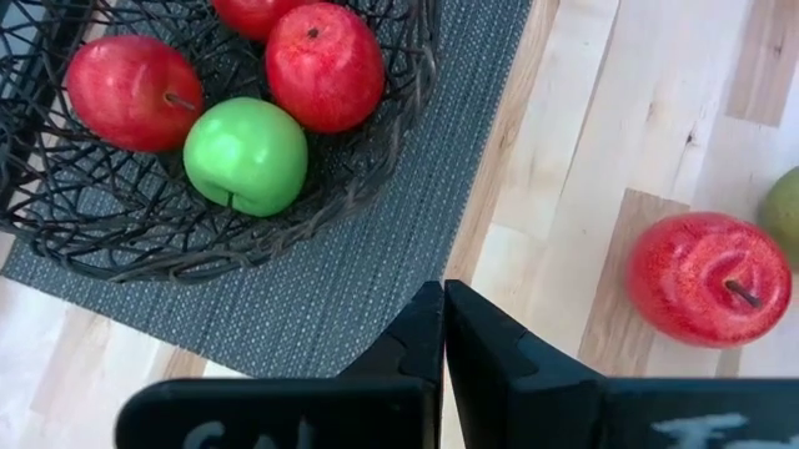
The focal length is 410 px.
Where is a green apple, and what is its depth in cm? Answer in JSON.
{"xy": [245, 150], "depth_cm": 24.8}
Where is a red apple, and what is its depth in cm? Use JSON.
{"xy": [134, 87], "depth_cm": 26.9}
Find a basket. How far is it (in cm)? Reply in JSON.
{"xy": [98, 185], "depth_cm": 31.3}
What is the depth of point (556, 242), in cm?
30.1
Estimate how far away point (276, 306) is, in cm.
31.8
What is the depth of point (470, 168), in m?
0.315
